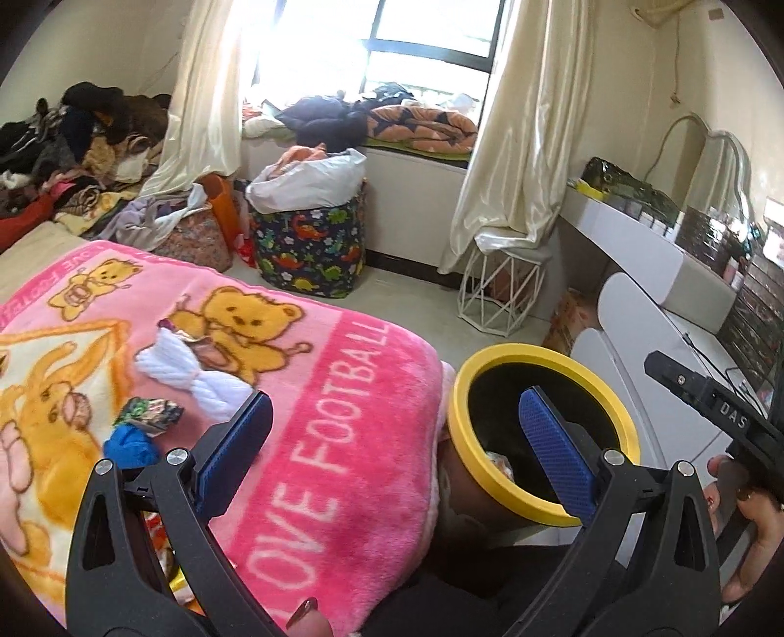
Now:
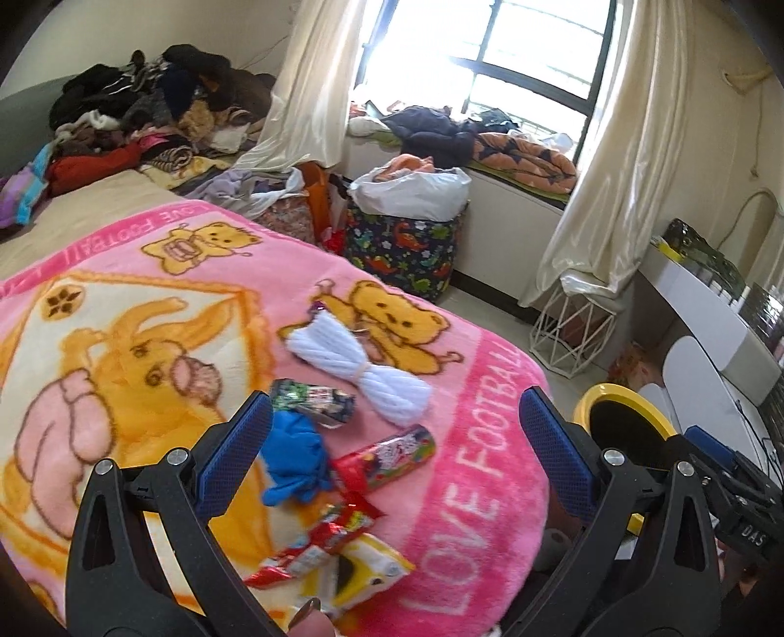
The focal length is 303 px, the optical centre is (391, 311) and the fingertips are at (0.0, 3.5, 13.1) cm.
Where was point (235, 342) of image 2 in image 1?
[103, 372]
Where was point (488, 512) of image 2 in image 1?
[323, 513]
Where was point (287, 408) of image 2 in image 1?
[126, 423]
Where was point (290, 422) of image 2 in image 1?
[124, 434]
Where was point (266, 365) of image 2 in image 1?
[126, 388]
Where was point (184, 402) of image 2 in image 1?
[69, 430]
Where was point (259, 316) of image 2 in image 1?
[125, 344]
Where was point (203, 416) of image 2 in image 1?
[79, 439]
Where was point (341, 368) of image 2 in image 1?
[177, 379]
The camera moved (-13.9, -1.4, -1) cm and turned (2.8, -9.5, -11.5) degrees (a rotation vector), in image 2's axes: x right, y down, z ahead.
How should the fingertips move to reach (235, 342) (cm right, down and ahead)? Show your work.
In image 1: (103, 372)
Lens distortion: too large to triangulate
Depth ≈ 28.0 cm
Right of the camera ≈ -16.0 cm
Down from the camera ≈ 3.2 cm
From the fingertips = (right, down, depth) - fingertips = (-16.0, 3.2, 28.0) - (0.0, 3.5, 13.1) = (-16.0, -0.3, 14.9) cm
Between the fingers? no
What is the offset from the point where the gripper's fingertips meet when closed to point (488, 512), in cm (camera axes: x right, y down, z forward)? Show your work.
In image 1: (323, 513)
Lens distortion: too large to triangulate
Depth ≈ 21.1 cm
Right of the camera ≈ 8.4 cm
Down from the camera ≈ 17.6 cm
From the fingertips = (right, down, depth) - fingertips = (8.4, 17.6, 21.1) - (0.0, 3.5, 13.1) = (8.4, 14.1, 8.0) cm
Between the fingers? no
